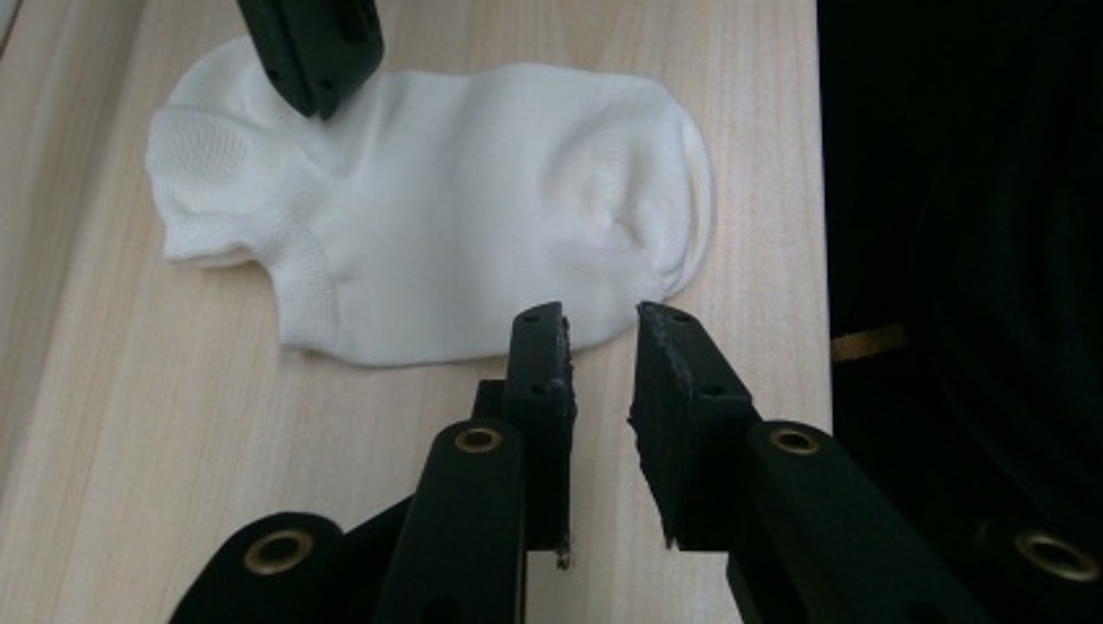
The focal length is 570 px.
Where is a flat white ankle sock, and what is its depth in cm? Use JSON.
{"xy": [443, 206], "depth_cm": 15.7}
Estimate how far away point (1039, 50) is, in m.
0.233
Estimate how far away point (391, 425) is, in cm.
14.4
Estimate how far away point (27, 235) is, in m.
0.156
